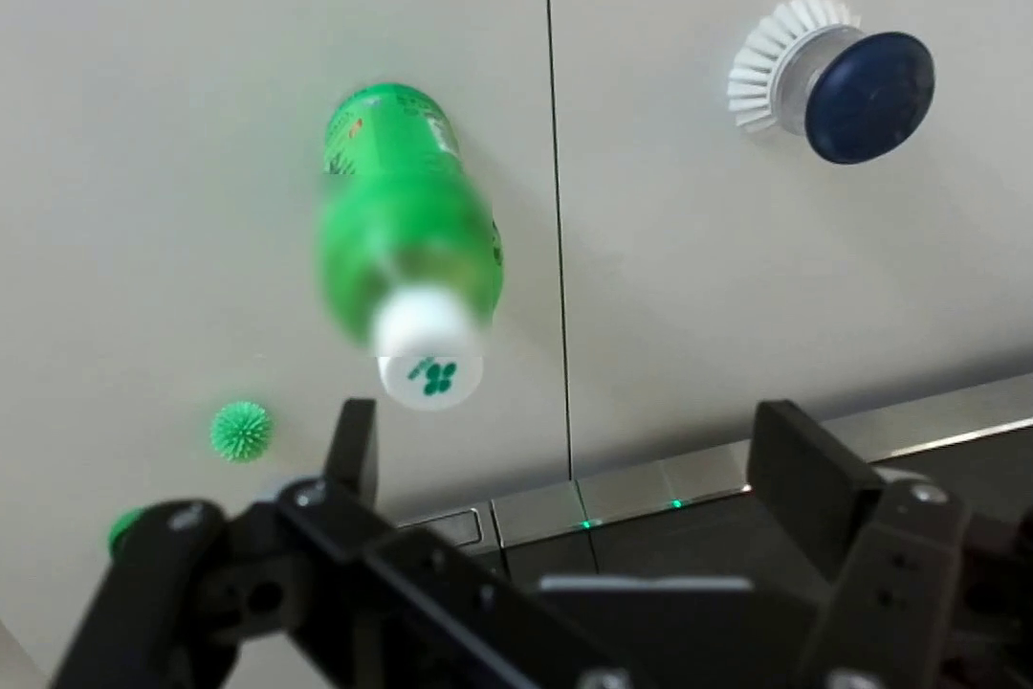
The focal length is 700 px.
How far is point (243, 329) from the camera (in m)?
0.423
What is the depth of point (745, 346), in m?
0.470
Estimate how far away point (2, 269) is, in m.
0.388
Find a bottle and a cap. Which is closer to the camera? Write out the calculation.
Bottle: at (410, 247), depth ≈ 21.4 cm
Cap: at (423, 328), depth ≈ 19.2 cm
Depths: 19.2 < 21.4
Answer: cap
